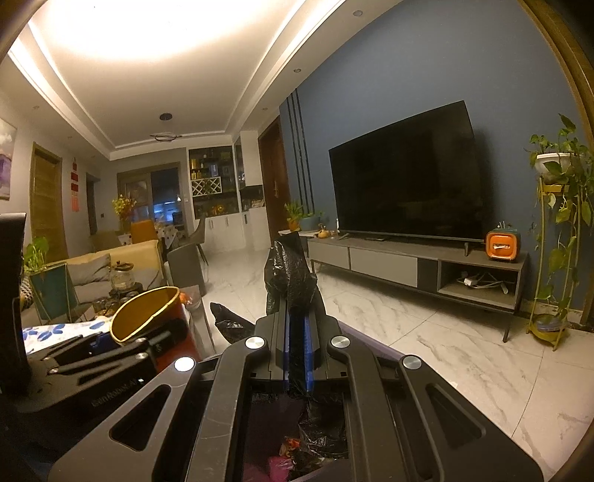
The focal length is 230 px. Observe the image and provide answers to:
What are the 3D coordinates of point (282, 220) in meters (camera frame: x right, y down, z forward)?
(-0.253, -0.360, 3.963)

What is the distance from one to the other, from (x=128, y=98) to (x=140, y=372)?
3646 mm

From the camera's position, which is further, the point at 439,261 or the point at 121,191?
the point at 121,191

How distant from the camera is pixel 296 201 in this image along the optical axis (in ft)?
10.772

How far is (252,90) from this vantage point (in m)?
2.874

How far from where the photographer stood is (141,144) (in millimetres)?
3715

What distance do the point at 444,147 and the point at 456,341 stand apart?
1094 mm

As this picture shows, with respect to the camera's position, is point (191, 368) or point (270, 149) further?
point (270, 149)

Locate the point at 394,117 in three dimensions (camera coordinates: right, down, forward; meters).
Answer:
(0.769, -0.977, 1.507)

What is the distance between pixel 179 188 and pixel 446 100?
4.843m

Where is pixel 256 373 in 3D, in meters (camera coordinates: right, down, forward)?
(-0.013, 0.044, 0.067)

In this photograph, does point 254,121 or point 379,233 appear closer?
point 379,233

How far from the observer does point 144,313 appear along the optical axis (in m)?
0.155

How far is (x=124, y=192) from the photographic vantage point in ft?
12.740

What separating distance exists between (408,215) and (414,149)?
0.468 meters

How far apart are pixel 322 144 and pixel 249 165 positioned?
2.263 m

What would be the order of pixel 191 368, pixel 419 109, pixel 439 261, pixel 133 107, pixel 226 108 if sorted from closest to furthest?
1. pixel 191 368
2. pixel 439 261
3. pixel 419 109
4. pixel 133 107
5. pixel 226 108

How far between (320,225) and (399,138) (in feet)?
4.457

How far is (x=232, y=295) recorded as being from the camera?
2.161 m

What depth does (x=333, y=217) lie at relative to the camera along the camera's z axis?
2.585 metres

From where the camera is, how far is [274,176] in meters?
3.950

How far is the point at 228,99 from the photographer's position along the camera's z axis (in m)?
3.042

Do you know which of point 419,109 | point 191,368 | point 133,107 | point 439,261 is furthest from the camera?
point 133,107
